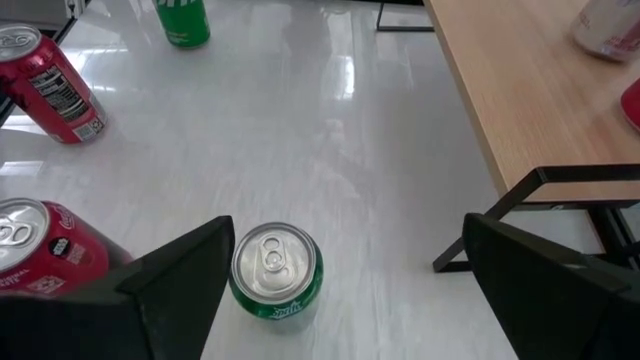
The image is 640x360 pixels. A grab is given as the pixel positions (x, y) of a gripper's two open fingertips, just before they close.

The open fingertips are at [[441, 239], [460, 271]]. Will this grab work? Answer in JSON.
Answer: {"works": true}

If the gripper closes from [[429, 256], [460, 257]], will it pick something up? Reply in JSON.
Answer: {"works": true}

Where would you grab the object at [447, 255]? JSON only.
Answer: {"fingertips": [[426, 256], [463, 258]]}

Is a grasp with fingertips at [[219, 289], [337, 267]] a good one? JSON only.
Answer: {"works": true}

